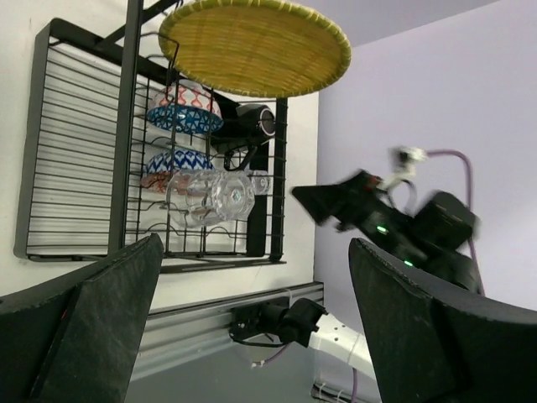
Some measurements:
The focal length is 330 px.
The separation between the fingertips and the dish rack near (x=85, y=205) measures 39 cm.
